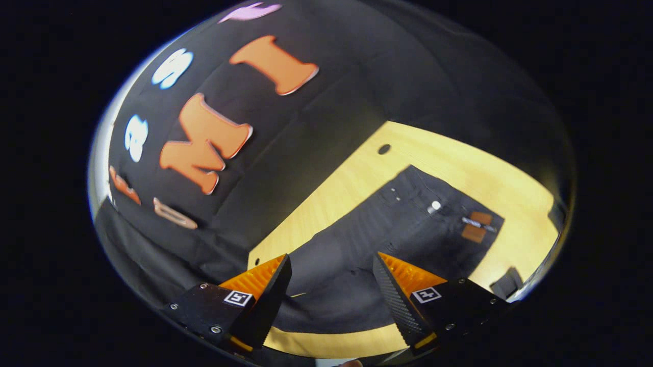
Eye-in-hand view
<question>In this picture, how far from the camera is pixel (376, 121), in centimeters? Answer in JSON.</question>
<answer>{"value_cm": 57.7}</answer>
<question>What's the z-distance of pixel (278, 112) from the camera, in centimeters? Answer in JSON.</question>
<answer>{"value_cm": 44.8}</answer>
<question>Report the depth value at pixel (441, 142). Measure in centimeters. Answer in JSON.</question>
<answer>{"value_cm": 36.5}</answer>
<question>Is it more than 100 cm from the camera to pixel (451, 130)? Answer in JSON.</question>
<answer>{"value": false}</answer>
<question>What's the camera depth reading for pixel (249, 156), in centimeters? Answer in JSON.</question>
<answer>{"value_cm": 50.5}</answer>
